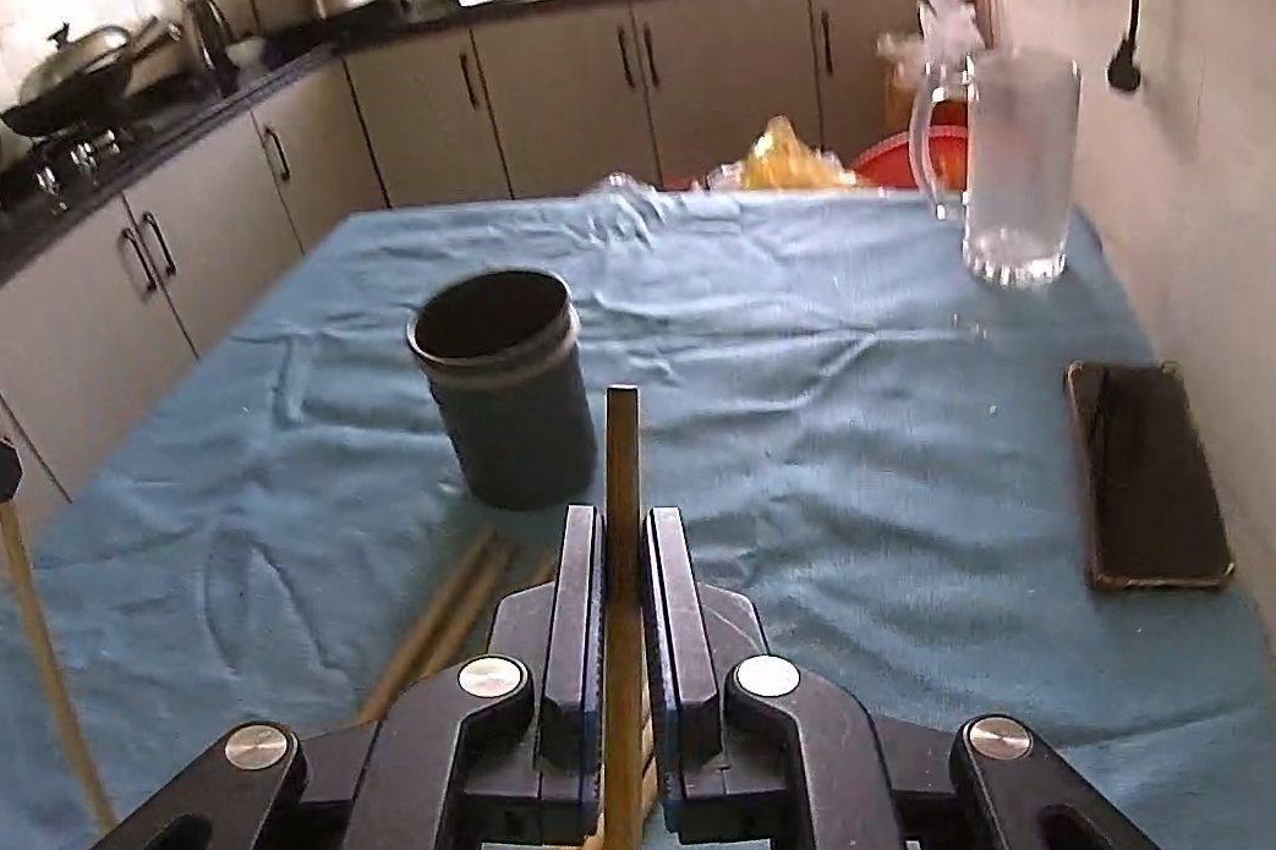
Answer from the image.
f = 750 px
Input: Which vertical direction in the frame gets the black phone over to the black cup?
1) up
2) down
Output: 1) up
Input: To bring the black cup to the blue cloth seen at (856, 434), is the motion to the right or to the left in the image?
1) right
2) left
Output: 1) right
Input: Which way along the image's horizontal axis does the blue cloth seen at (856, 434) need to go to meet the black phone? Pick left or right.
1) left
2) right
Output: 2) right
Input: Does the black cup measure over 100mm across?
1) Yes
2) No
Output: 2) No
